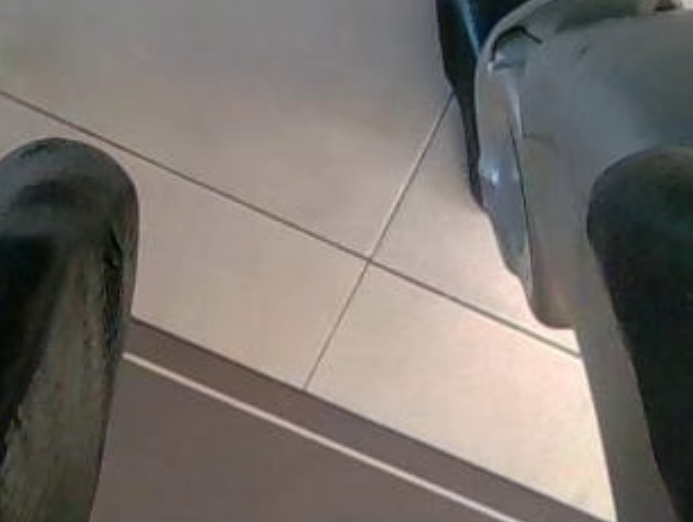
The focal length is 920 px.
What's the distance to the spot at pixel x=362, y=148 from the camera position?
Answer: It's roughly 24 inches from the lens.
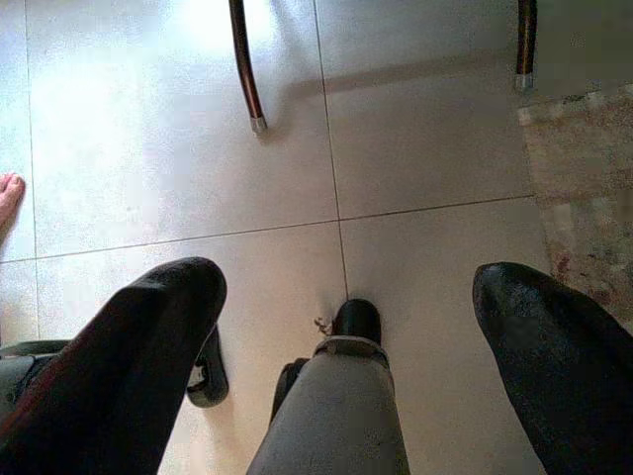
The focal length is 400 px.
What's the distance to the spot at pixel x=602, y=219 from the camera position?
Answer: It's roughly 23 inches from the lens.
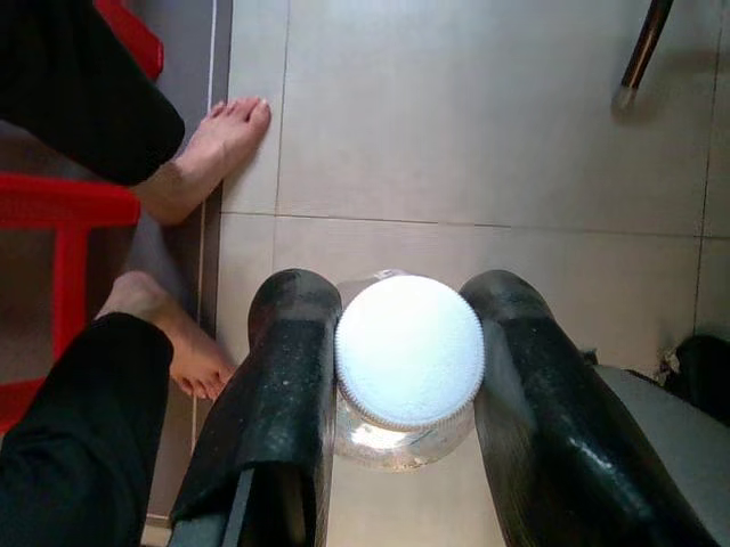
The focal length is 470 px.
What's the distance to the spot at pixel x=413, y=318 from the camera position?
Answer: It's roughly 3 inches from the lens.
